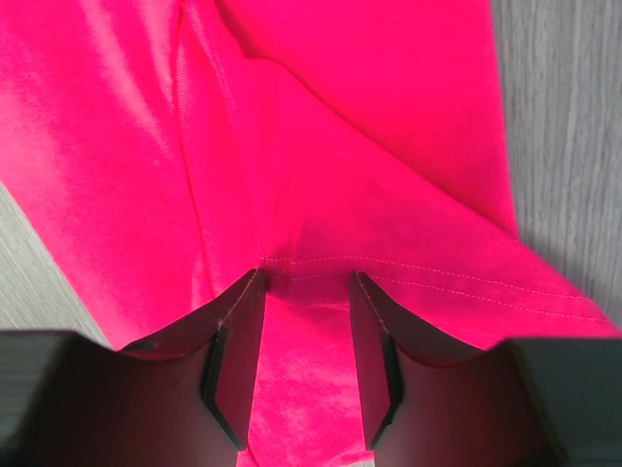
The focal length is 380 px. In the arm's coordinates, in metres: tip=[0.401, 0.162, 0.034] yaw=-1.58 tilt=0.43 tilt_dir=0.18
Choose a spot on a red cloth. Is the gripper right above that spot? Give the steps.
Red cloth: pixel (190, 143)
Spot straight below the gripper: (305, 276)
Error right in the image ≈ -0.042 m
Error up in the image ≈ 0.050 m
Image right, in the arm's axes = (cos(yaw), sin(yaw)) = (cos(-1.58), sin(-1.58)) = (-0.009, -1.000)
Image up, in the arm's axes = (-sin(yaw), cos(yaw)) = (1.000, -0.009)
Move = error right × image right + error up × image up = -0.042 × (-0.009, -1.000) + 0.050 × (1.000, -0.009) = (0.050, 0.042) m
New position = tip + move = (0.401, 0.162) + (0.050, 0.042) = (0.451, 0.204) m
Distance to move = √(0.050² + 0.042²) = 0.065 m
Lined up (within 0.02 m)? 0.065 ≥ 0.02, so no
